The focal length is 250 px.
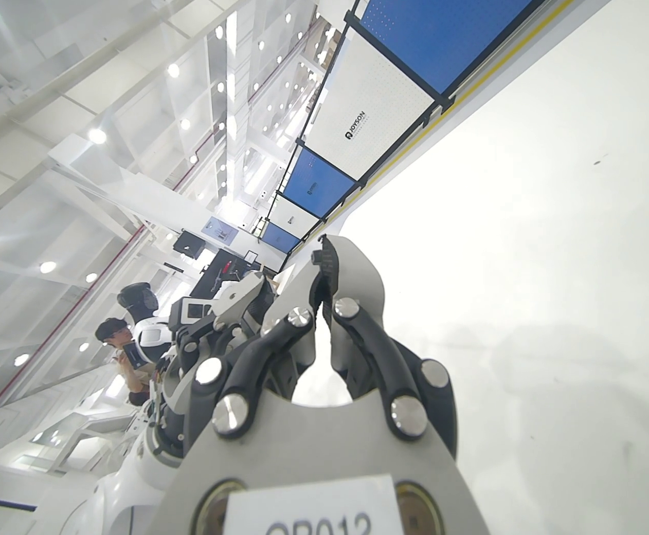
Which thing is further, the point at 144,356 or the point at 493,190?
the point at 144,356

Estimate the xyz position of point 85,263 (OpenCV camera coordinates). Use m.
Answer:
(-5.592, -0.121, 5.436)

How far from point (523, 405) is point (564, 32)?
6.393 feet

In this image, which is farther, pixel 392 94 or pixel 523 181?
pixel 392 94

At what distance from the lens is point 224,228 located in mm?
5247

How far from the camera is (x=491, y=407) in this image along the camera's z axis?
154mm

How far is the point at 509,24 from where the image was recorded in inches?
55.84

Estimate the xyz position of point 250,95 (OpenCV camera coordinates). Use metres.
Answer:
(-2.135, -5.067, 6.489)

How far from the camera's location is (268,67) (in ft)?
21.462

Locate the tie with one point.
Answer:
(317, 254)

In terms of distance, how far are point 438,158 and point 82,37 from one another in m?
7.342

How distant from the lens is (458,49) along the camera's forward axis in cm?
161.3

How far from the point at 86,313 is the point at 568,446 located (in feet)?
25.933

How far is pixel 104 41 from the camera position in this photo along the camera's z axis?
4.387 meters

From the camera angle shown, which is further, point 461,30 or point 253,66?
point 253,66

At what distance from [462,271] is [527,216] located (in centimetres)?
6.8

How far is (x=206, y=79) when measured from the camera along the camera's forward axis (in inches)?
224.53

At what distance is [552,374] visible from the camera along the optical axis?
0.444 feet
